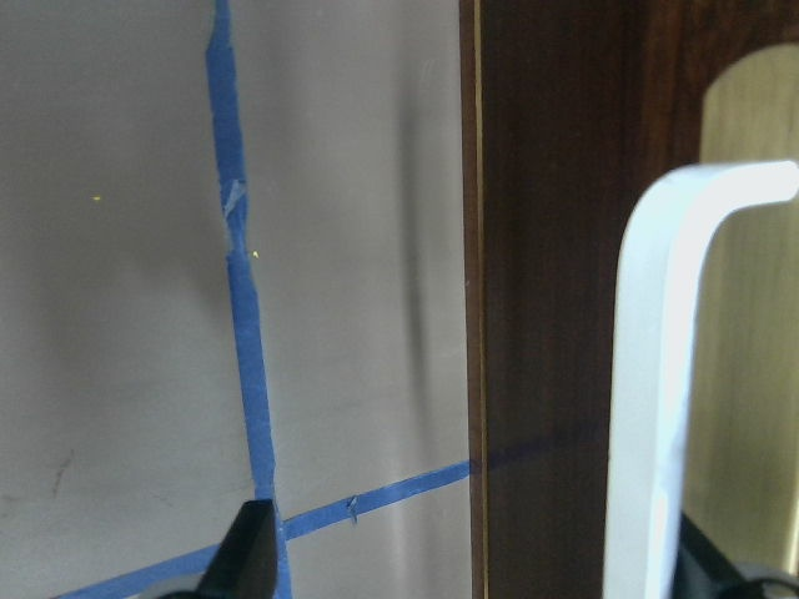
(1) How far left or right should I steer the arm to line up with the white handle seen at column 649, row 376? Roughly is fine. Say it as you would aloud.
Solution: forty-two millimetres to the right
